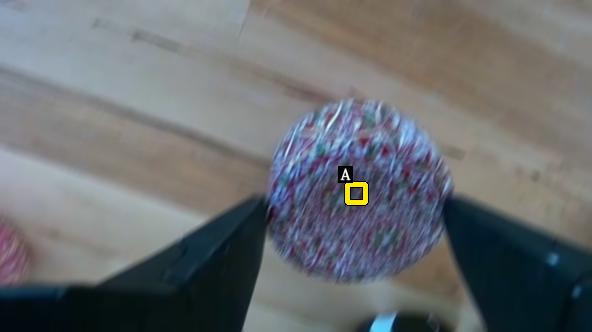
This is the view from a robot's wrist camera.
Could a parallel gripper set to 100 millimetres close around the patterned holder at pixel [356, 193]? yes
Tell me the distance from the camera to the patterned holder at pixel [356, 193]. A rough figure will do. That's 104 millimetres.
